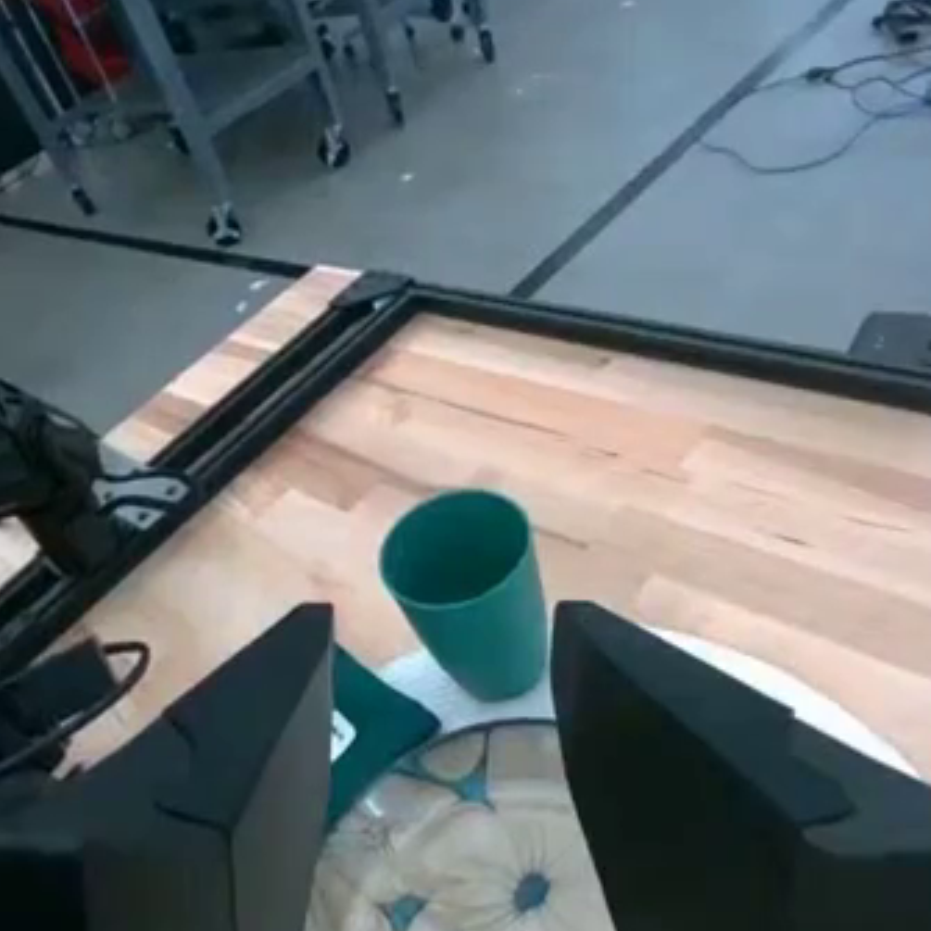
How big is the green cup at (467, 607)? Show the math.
True size ~ 11.0 cm
Endpoints: (443, 496), (487, 697)
Apparent size = sqrt((487 - 443)**2 + (697 - 496)**2) = 206 px
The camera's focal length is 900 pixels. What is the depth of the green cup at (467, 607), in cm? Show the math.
Depth = focal length * true size / apparent size = 900 * 11.0 / 206 = 48.1 cm
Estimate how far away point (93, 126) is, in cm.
419.9
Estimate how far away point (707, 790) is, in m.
0.07
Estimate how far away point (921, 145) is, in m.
2.21
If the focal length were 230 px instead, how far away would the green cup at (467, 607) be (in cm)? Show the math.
Depth = focal length * true size / apparent size = 230 * 11.0 / 206 = 12.3 cm
